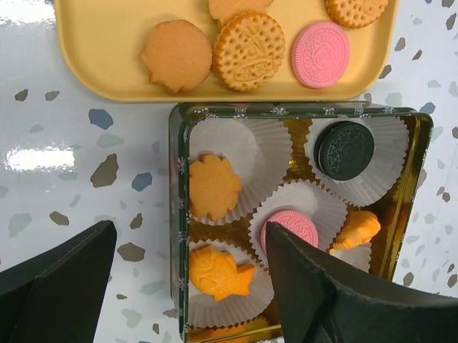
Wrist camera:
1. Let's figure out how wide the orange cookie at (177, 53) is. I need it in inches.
Best guess: 1.5 inches.
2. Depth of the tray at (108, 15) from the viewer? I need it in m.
Looks like 0.182 metres.
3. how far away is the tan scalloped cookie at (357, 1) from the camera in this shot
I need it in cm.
20.8 centimetres from the camera.
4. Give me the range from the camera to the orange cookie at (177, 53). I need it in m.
Around 0.184 metres.
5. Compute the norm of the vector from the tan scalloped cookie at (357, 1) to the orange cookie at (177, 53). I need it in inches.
Around 5.0 inches.
